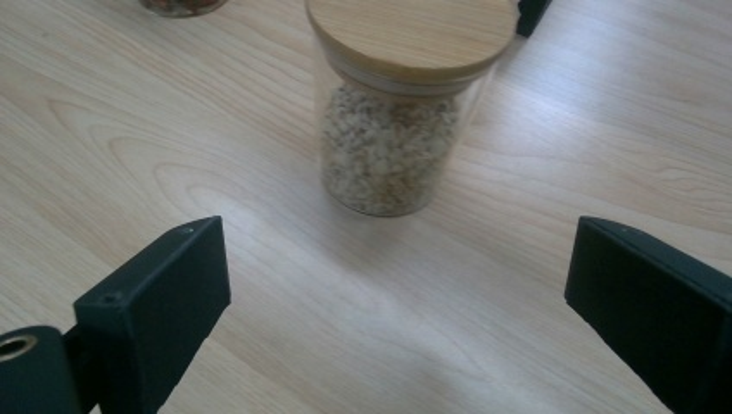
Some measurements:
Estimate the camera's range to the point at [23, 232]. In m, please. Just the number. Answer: 0.161
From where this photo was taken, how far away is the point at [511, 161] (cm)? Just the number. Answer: 20.7
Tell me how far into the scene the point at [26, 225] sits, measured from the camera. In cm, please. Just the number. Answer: 16.3
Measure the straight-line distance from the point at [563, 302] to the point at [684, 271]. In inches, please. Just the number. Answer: 4.3
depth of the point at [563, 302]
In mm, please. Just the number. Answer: 166
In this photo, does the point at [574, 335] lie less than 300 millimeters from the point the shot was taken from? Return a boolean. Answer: true
